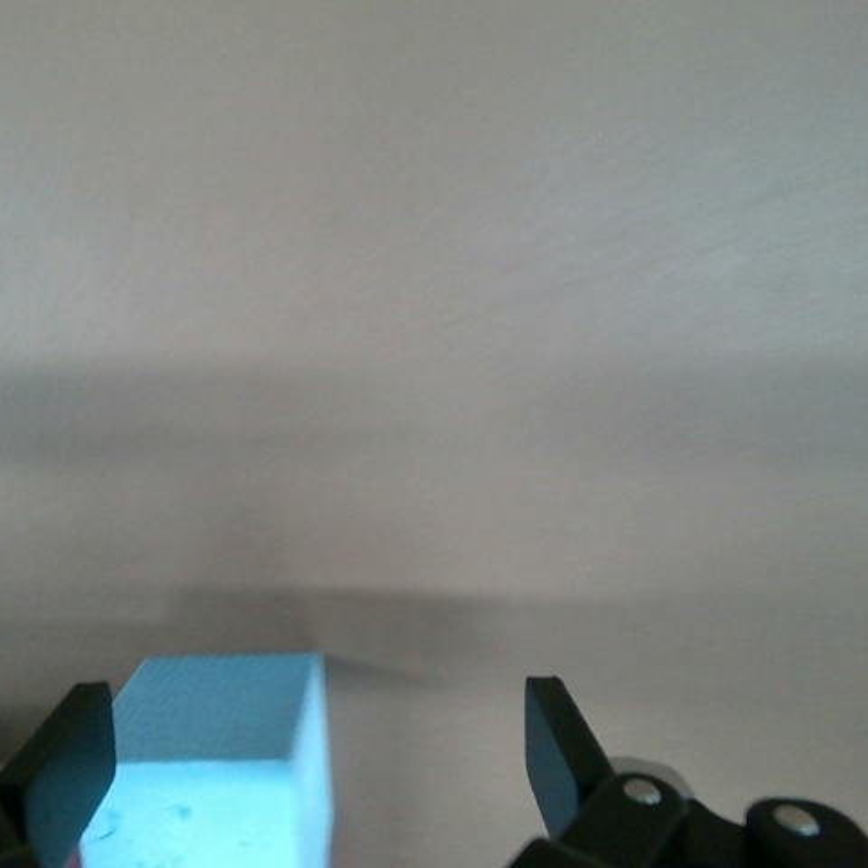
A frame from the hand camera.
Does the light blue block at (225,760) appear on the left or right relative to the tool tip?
left
